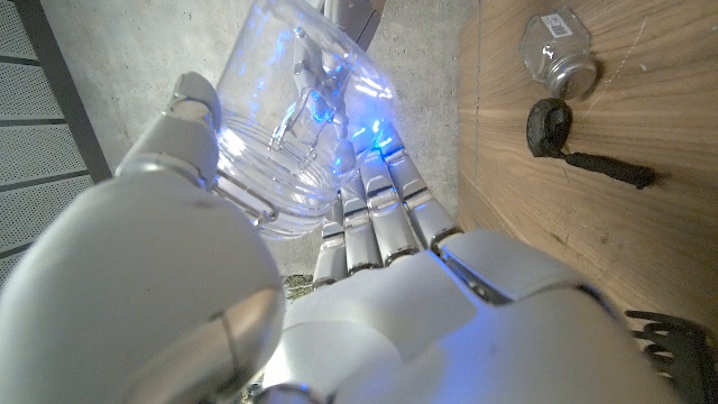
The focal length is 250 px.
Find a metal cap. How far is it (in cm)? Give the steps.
Pixel: (572, 73)
Edge pixels: (565, 56), (578, 95)
Size in the image = sqrt((578 - 565)^2 + (95 - 56)^2) = 41 px
Actual size ≈ 3.7 cm
Distance = focal length * actual size / size in the image = 250 * 3.7 / 41 = 22.6 cm
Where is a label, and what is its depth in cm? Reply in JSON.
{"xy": [559, 29], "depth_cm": 24.8}
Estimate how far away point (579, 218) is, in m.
0.266
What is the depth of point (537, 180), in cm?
34.8
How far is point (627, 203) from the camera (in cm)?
20.6
